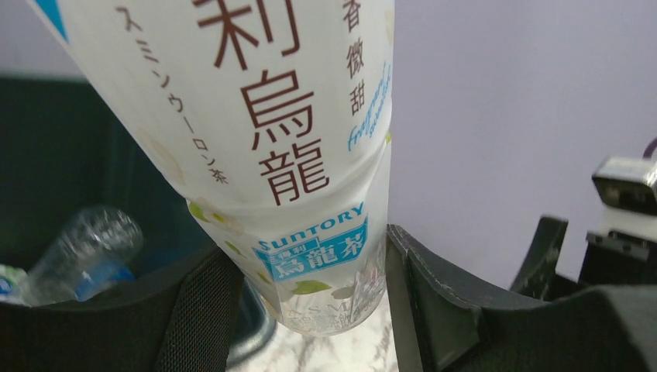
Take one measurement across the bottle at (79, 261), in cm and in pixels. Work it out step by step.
Real size ≈ 5.6 cm
Edge pixels: (54, 241), (105, 283)
Size in the image = √((105 − 54)² + (283 − 241)²) = 66 px
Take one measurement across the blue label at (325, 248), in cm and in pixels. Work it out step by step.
Real size ≈ 2.9 cm
Edge pixels: (266, 265), (366, 237)
Size in the image = √((366 − 266)² + (265 − 237)²) = 104 px
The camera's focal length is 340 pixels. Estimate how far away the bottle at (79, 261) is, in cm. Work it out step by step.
Distance = focal length × real size / size in the image = 340 × 5.6 / 66 = 28.8 cm
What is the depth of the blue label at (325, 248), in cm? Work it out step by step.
Distance = focal length × real size / size in the image = 340 × 2.9 / 104 = 9.5 cm
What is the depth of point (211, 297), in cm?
9.9
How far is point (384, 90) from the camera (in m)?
0.072
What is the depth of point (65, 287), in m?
0.283
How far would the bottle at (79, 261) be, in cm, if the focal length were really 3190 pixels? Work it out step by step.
Distance = focal length × real size / size in the image = 3190 × 5.6 / 66 = 270.7 cm
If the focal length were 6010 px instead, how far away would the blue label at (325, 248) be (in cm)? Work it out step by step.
Distance = focal length × real size / size in the image = 6010 × 2.9 / 104 = 167.6 cm
